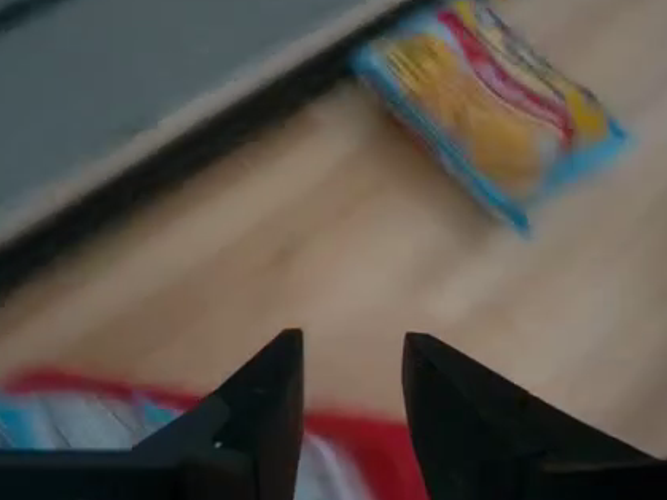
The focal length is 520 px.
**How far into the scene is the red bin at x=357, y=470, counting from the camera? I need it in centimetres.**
About 24.3 cm

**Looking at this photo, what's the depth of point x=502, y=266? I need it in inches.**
About 11.5 in

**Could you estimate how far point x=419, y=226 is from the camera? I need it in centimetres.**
About 29.4 cm

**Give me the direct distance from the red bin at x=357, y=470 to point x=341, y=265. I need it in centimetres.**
About 10.4 cm

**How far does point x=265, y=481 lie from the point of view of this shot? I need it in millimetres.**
About 61 mm

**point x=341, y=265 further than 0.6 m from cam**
Nope

